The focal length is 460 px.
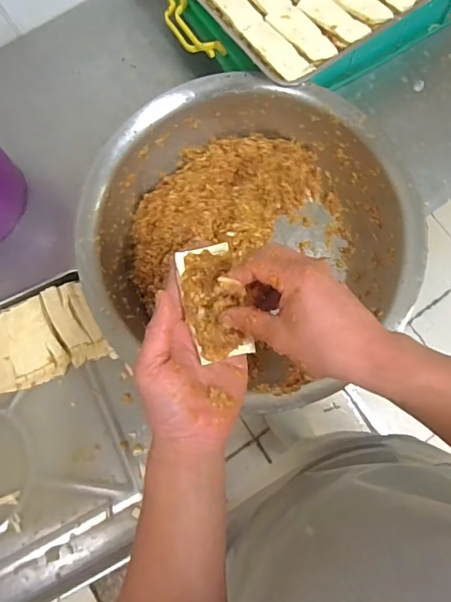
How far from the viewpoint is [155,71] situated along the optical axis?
838 mm

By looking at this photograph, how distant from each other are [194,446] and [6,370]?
429 millimetres

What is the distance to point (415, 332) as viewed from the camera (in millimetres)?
1494

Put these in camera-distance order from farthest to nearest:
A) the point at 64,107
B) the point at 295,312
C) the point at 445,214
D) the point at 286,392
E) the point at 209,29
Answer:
the point at 445,214, the point at 64,107, the point at 209,29, the point at 286,392, the point at 295,312

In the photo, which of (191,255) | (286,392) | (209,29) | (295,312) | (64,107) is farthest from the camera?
(64,107)

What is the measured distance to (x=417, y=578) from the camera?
1.073 feet

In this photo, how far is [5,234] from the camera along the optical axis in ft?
2.550

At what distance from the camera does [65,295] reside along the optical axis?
2.391ft

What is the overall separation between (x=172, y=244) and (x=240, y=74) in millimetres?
278

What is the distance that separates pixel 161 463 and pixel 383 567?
18.7cm

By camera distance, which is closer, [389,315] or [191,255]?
[191,255]

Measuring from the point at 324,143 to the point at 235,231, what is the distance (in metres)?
0.214

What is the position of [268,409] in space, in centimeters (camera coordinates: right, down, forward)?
(5.6, 13.3, 61.3)

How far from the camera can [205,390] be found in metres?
0.442

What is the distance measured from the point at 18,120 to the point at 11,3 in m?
0.194

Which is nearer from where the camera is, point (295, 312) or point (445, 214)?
point (295, 312)

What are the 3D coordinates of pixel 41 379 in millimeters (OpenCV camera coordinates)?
(-275, 113, 736)

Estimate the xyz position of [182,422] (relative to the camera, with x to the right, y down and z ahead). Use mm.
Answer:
(-36, 101, 418)

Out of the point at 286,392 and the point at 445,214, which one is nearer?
the point at 286,392

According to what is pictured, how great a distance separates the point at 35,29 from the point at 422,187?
0.738m

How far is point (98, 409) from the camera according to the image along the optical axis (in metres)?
0.752

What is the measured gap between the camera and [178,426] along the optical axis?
1.370 feet

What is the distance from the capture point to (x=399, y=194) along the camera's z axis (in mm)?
643
